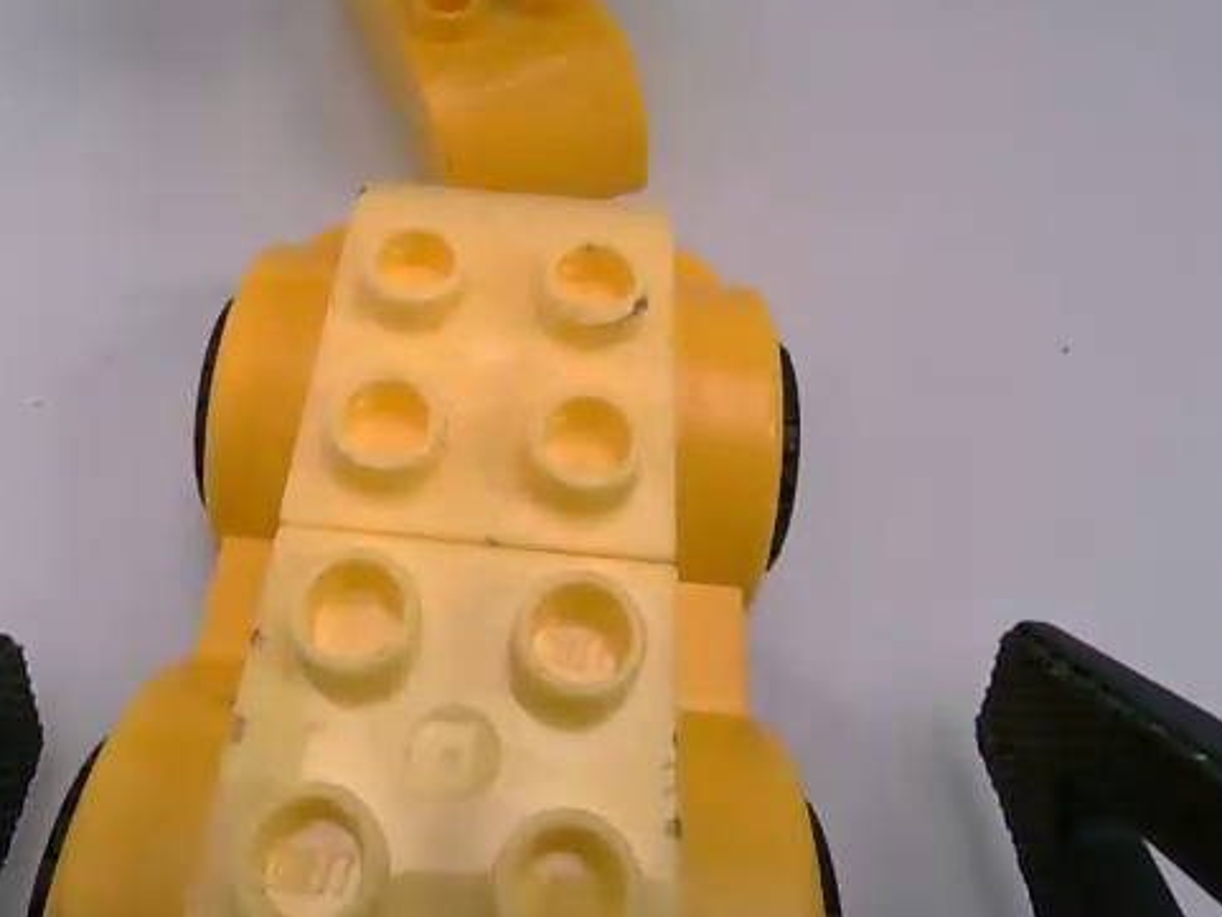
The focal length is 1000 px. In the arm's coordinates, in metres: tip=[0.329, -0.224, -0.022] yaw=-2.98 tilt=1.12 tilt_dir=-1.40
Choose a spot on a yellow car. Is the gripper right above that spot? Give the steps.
Yellow car: pixel (473, 496)
Going straight down, the gripper lands at: (512, 684)
Error right in the image ≈ -0.002 m
Error up in the image ≈ 0.006 m
Image right, in the arm's axes = (cos(yaw), sin(yaw)) = (cos(-2.98), sin(-2.98)) = (-0.987, -0.161)
Image up, in the arm's axes = (-sin(yaw), cos(yaw)) = (0.161, -0.987)
Move = error right * image right + error up * image up = -0.002 * (-0.987, -0.161) + 0.006 * (0.161, -0.987) = (0.003, -0.006) m
Goal = tip + move = (0.329, -0.224) + (0.003, -0.006) = (0.332, -0.230) m
Length of the move = sqrt(0.003^2 + (-0.006)^2) = 0.007 m
Lined up (within 0.02 m)? 0.007 < 0.02, so yes
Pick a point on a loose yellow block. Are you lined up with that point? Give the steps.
Loose yellow block: pixel (537, 115)
Going straight down, the gripper lands at: (512, 684)
Error right in the image ≈ 0.004 m
Error up in the image ≈ 0.076 m
Image right, in the arm's axes = (cos(yaw), sin(yaw)) = (cos(-2.98), sin(-2.98)) = (-0.987, -0.161)
Image up, in the arm's axes = (-sin(yaw), cos(yaw)) = (0.161, -0.987)
Move = error right * image right + error up * image up = 0.004 * (-0.987, -0.161) + 0.076 * (0.161, -0.987) = (0.008, -0.076) m
Goal = tip + move = (0.329, -0.224) + (0.008, -0.076) = (0.337, -0.300) m
Length of the move = sqrt(0.008^2 + (-0.076)^2) = 0.076 m
Lined up (within 0.02 m)? 0.076 >= 0.02, so no
